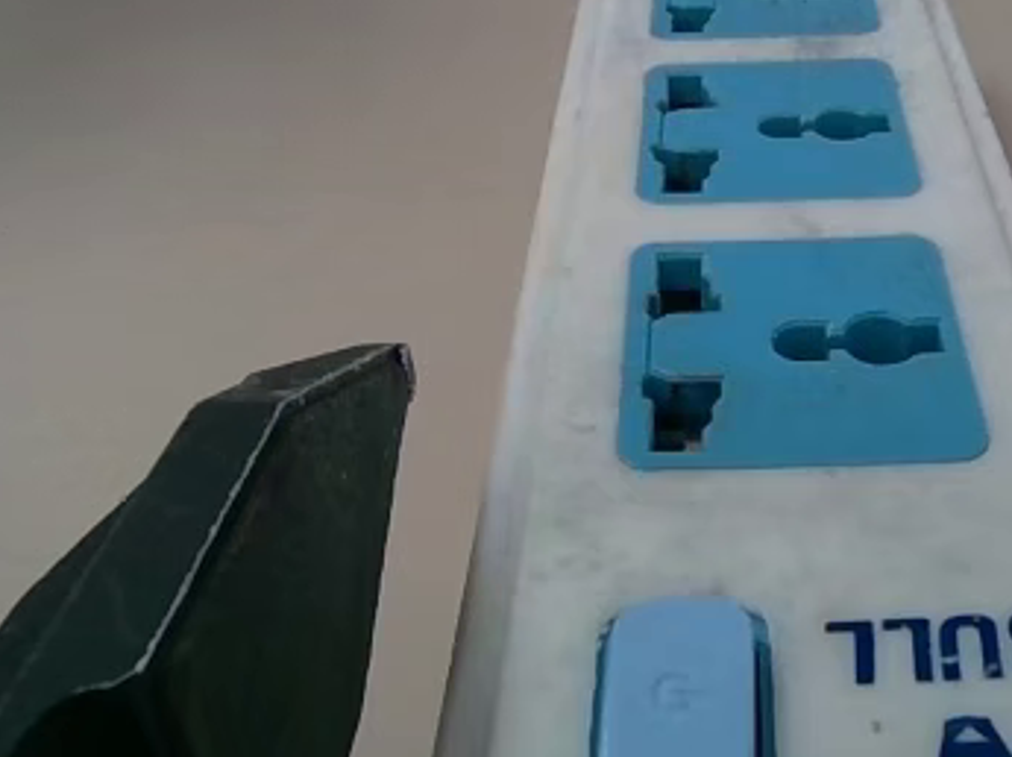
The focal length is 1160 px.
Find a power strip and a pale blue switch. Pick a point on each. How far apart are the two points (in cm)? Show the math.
Power strip: at (816, 611), depth ≈ 8.5 cm
Pale blue switch: at (679, 705), depth ≈ 7.8 cm
Difference in the image plane ≈ 1.1 cm
Depth difference = 8.5 − 7.8 = 0.7 cm
Total distance = √(difference in the image plane² + depth difference²) = √(1.1² + 0.7²) = 1.3 cm
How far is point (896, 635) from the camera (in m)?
0.083
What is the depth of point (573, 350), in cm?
11.1
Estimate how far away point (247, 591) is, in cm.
6.6
